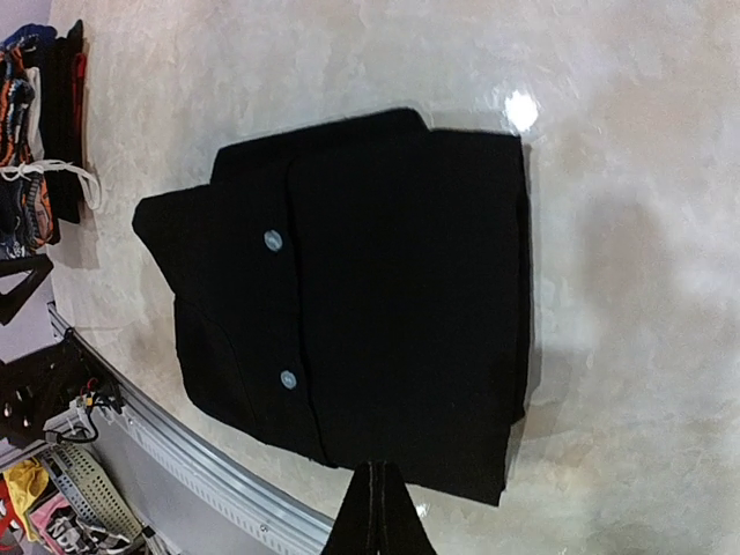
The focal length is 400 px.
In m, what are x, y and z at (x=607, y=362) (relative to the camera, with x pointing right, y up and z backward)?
(0.126, -0.046, -0.182)

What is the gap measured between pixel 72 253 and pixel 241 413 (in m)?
0.415

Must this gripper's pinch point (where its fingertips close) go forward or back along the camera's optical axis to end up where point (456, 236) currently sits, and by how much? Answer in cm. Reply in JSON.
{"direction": "forward", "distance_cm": 8.7}

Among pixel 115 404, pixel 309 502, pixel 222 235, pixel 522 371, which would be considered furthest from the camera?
pixel 115 404

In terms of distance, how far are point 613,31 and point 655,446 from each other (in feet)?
0.745

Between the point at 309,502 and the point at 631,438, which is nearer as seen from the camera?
the point at 631,438

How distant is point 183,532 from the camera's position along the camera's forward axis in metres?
0.568

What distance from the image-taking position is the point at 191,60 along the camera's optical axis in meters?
0.265

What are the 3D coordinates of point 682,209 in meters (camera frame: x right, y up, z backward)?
(0.149, 0.032, -0.147)

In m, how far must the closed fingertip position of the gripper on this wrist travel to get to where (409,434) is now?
0.139

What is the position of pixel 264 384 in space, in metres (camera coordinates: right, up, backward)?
(-0.073, -0.074, -0.256)

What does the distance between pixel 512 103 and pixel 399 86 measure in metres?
0.063

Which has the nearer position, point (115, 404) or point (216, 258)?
point (216, 258)

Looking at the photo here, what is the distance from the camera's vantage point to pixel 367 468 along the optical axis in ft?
0.284

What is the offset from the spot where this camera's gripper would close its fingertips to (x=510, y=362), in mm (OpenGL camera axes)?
(68, 10, -93)

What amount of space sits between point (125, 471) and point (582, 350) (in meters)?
0.835

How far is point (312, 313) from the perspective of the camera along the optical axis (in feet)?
0.733

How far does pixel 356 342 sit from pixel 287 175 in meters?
0.101

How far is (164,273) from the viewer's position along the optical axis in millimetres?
290

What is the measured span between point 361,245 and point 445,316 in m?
0.056

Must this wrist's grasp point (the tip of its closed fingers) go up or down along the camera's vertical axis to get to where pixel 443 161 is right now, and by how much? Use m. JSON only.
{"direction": "up", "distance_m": 0.106}

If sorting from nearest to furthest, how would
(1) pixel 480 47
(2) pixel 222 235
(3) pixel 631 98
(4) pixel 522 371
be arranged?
(3) pixel 631 98 → (1) pixel 480 47 → (4) pixel 522 371 → (2) pixel 222 235

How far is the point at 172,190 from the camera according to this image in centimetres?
30.9

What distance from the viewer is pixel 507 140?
0.164m

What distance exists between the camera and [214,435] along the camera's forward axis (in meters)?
0.382

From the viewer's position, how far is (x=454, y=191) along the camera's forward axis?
6.90 inches

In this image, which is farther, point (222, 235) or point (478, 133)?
point (222, 235)
